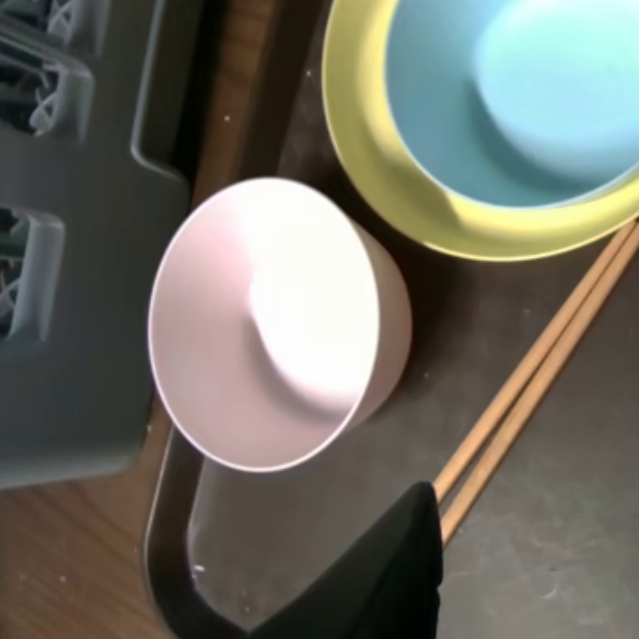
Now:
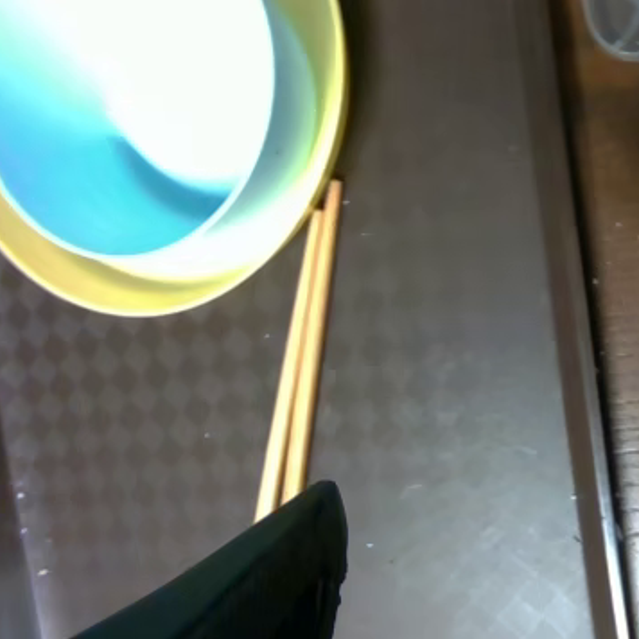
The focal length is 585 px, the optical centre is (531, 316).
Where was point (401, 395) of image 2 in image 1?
[633, 421]
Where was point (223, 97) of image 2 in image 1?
[585, 83]
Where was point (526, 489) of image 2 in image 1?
out of view
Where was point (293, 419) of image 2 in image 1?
[518, 397]
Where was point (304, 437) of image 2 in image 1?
[520, 417]
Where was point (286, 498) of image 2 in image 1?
[478, 464]
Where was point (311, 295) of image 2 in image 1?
[587, 293]
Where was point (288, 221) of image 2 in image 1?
[605, 220]
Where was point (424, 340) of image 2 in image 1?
out of view
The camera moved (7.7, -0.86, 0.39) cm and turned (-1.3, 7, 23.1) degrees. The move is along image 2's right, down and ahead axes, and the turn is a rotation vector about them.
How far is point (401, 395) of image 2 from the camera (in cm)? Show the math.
In image 1: (633, 421)
Lens distortion: small
Corrected for the turn = (633, 421) rotated by (1.3, -7, -23.1) degrees = (592, 373)
Disparity in x = 592 − 401 = 191 px
Pixels from centre = 592 − 531 = 61 px
Depth = (focal length × move right − pixels from centre × move ahead) / disparity = (585 × 7.7 − 61 × 0.39) / 191 = (4504.5 − 23.79) / 191 = 4480.71 / 191 = 23.5 cm
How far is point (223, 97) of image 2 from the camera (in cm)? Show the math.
In image 1: (585, 83)
Lens distortion: small
Corrected for the turn = (585, 83) rotated by (1.3, -7, -23.1) degrees = (416, 78)
Disparity in x = 416 − 223 = 193 px
Pixels from centre = 416 − 531 = -115 px
Depth = (focal length × move right − pixels from centre × move ahead) / disparity = (585 × 7.7 − (-115) × 0.39) / 193 = (4504.5 − (-44.85)) / 193 = 4549.35 / 193 = 23.6 cm
